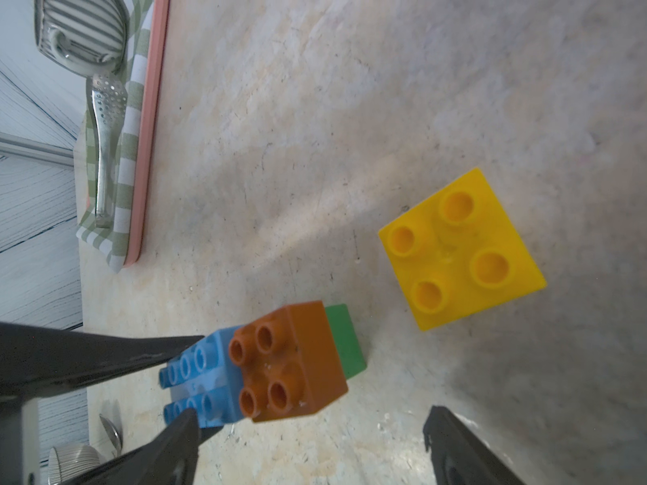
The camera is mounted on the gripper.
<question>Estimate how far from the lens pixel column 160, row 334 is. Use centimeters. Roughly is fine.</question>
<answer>In this image, the depth of pixel column 160, row 334 is roughly 28 centimetres.</answer>
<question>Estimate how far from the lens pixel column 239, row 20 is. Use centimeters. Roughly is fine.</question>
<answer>In this image, the depth of pixel column 239, row 20 is roughly 21 centimetres.</answer>
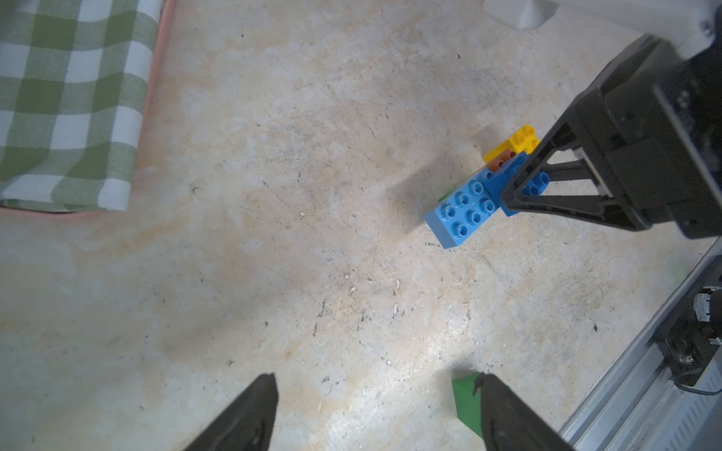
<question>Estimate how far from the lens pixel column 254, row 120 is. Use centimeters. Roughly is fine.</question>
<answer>In this image, the depth of pixel column 254, row 120 is roughly 22 centimetres.</answer>
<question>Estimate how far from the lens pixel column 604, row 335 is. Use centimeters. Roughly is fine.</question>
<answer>In this image, the depth of pixel column 604, row 335 is roughly 29 centimetres.</answer>
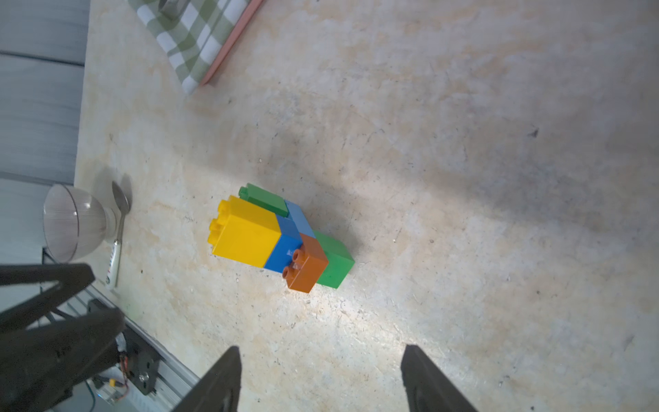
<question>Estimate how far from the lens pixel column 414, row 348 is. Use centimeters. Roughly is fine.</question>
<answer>In this image, the depth of pixel column 414, row 348 is roughly 9 centimetres.</answer>
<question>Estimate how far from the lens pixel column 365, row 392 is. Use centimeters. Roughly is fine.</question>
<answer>In this image, the depth of pixel column 365, row 392 is roughly 23 centimetres.</answer>
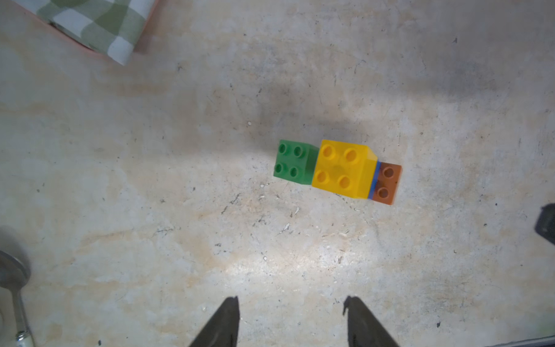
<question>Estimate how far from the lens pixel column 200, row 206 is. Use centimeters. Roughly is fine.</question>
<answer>In this image, the depth of pixel column 200, row 206 is roughly 22 centimetres.</answer>
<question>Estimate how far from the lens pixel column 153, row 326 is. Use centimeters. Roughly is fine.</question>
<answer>In this image, the depth of pixel column 153, row 326 is roughly 23 centimetres.</answer>
